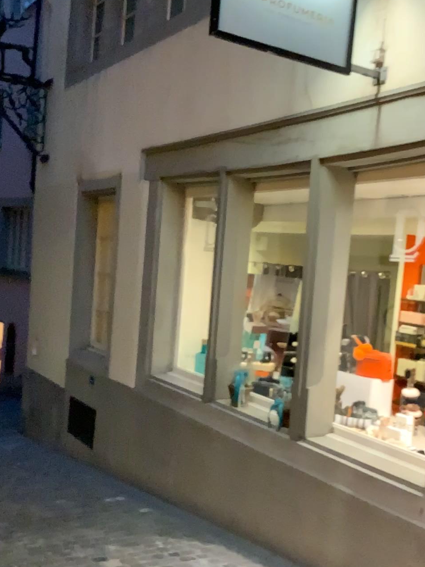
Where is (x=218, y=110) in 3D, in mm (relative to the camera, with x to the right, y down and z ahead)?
(42, -1197, 5003)

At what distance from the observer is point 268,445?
4444 mm

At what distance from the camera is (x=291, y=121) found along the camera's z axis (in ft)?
14.4

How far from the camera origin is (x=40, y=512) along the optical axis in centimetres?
495

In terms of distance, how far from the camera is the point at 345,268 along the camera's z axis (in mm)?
4270

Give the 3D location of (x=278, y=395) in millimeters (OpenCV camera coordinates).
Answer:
(418, 709, 4479)

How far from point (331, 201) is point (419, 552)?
1987 mm

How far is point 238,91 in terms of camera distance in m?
4.87

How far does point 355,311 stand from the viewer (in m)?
4.29

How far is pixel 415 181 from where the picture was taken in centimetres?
378

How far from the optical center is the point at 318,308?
4.20 m

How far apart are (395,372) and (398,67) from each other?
2.12 metres

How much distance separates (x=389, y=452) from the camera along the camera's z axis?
3.84 metres

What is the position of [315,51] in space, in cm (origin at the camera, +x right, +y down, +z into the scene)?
(50, -112, 347)
